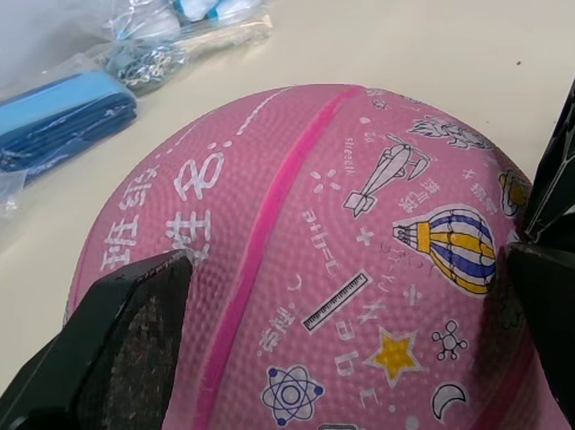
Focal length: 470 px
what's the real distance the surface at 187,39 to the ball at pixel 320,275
21 inches
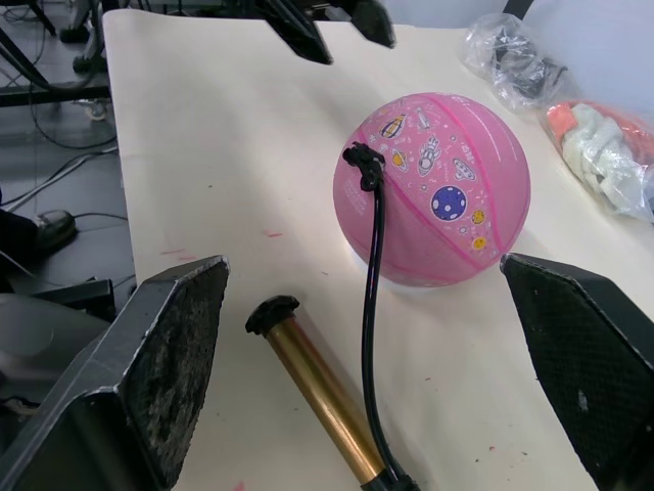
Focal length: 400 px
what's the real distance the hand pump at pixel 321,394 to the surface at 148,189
11 inches
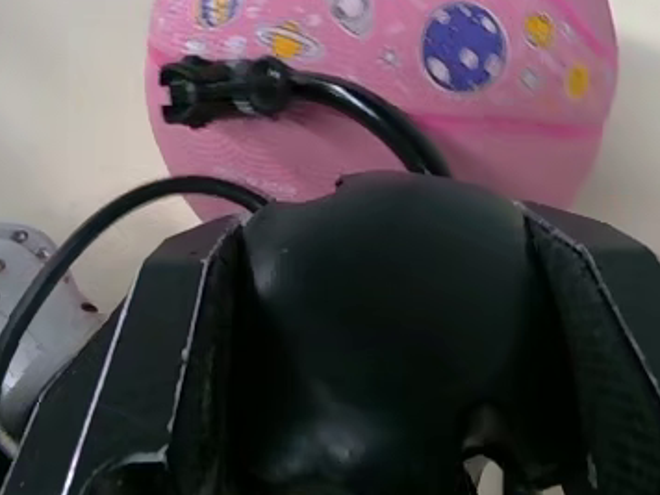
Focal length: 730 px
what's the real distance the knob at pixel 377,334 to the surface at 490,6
7 inches
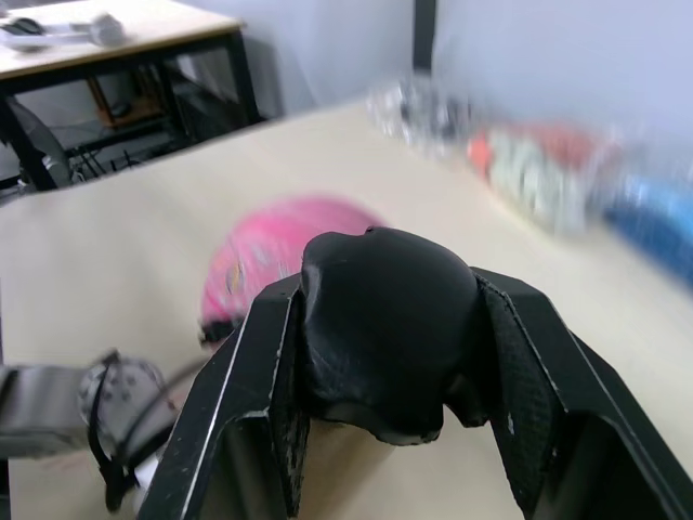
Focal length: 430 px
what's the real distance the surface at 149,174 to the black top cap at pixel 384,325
31 inches
